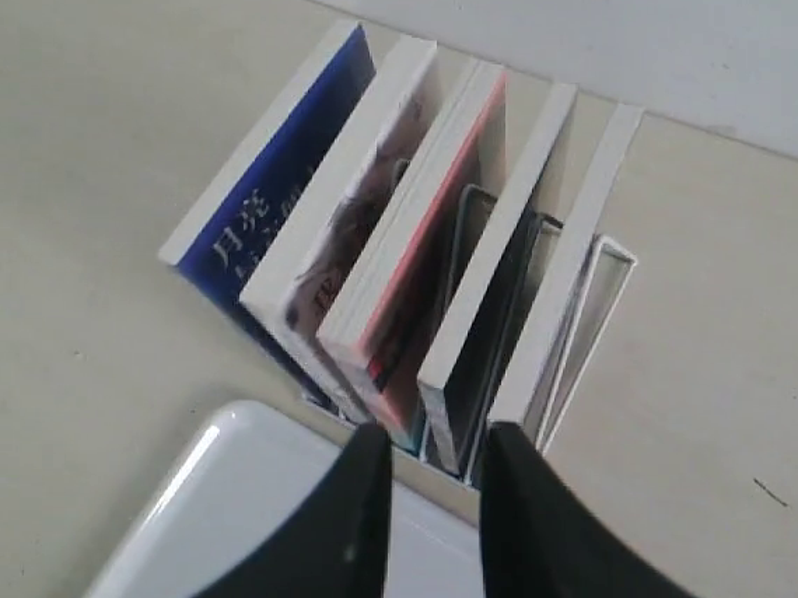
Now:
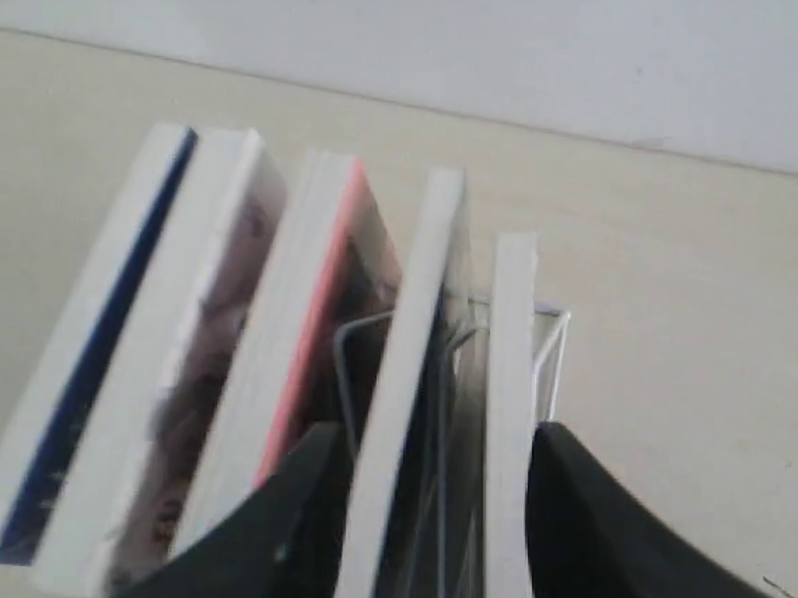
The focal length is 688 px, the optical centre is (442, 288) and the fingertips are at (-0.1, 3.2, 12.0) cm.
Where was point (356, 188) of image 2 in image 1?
[499, 90]
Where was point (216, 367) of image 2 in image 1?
[376, 199]
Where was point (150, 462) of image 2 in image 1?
[327, 243]
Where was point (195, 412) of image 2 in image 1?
[355, 225]
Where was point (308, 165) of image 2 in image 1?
[470, 67]
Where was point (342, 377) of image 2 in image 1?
[459, 223]
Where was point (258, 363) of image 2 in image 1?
[406, 202]
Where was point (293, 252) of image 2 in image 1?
[448, 125]
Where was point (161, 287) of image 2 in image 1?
[358, 126]
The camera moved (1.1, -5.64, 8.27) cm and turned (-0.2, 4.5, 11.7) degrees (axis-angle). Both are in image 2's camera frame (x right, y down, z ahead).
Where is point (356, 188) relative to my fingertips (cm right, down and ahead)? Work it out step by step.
In image 1: (499, 90)
Lens distortion: small
Corrected for the turn = (499, 90) rotated by (0.2, -4.5, -11.7) degrees = (404, 86)
Parallax in y = 86 - 188 = -102 px
Pixels from centre = 86 - 288 = -202 px
Depth = (focal length × move down - pixels from centre × move ahead) / parallax = (688 × (-5.64) - (-202) × 8.27) / (-102) = (-3880.32 - (-1670.54)) / (-102) = -2209.78 / (-102) = 21.7 cm
Right of the camera = (x - centre x) × depth / focal length = (356 - 442) × 21.7 / 688 = -2.7 cm
Down from the camera = (y - centre y) × depth / focal length = (188 - 288) × 21.7 / 688 = -3.2 cm
Offset = (right, down, depth) - fingertips = (-2.7, -3.2, 21.7) - (-0.1, 3.2, 12.0) = (-2.6, -6.4, 9.7) cm
Between the fingers? no
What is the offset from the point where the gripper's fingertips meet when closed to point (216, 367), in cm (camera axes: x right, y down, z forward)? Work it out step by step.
In image 1: (376, 199)
Lens distortion: small
Corrected for the turn = (376, 199) rotated by (0.2, -4.5, -11.7) degrees = (304, 216)
Parallax in y = 216 - 367 = -151 px
Pixels from centre = 216 - 288 = -72 px
Depth = (focal length × move down - pixels from centre × move ahead) / parallax = (688 × (-5.64) - (-72) × 8.27) / (-151) = (-3880.32 - (-595.44)) / (-151) = -3284.88 / (-151) = 21.8 cm
Right of the camera = (x - centre x) × depth / focal length = (216 - 442) × 21.8 / 688 = -7.2 cm
Down from the camera = (y - centre y) × depth / focal length = (367 - 288) × 21.8 / 688 = 2.5 cm
Offset = (right, down, depth) - fingertips = (-7.2, 2.5, 21.8) - (-0.1, 3.2, 12.0) = (-7.1, -0.7, 9.8) cm
Between the fingers? no
